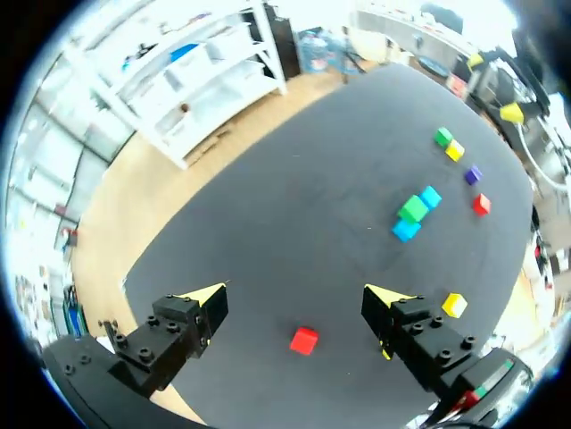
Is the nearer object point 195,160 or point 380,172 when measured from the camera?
point 380,172

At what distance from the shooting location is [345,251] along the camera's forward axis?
0.283 meters

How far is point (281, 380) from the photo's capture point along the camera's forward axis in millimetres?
226

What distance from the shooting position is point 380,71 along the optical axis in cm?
41.9

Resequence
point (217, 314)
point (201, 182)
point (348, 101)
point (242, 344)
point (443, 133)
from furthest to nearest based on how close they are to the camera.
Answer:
1. point (201, 182)
2. point (348, 101)
3. point (443, 133)
4. point (242, 344)
5. point (217, 314)

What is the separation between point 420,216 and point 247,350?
34.1cm

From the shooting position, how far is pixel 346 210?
0.302 meters

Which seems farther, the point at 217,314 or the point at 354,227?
the point at 354,227

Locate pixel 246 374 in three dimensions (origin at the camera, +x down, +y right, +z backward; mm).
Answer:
(269, -82, -235)

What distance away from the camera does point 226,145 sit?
53.05 inches

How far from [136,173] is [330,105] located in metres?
2.167

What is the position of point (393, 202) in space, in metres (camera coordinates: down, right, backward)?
(-0.028, 0.172, -0.294)

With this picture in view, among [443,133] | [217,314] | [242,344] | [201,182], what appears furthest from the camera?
[201,182]

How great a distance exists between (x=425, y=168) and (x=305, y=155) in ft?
0.809

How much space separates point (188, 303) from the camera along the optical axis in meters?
0.071

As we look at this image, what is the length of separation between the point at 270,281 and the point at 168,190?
58.65 inches

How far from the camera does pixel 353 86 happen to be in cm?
39.9

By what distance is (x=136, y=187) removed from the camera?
142.5cm

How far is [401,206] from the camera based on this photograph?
0.947 feet

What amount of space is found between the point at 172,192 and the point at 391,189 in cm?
154.5

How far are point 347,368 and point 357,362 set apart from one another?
19 millimetres

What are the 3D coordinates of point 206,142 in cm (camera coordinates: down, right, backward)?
(-61.6, -71.0, -132.1)

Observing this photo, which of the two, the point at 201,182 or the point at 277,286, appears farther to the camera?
the point at 201,182
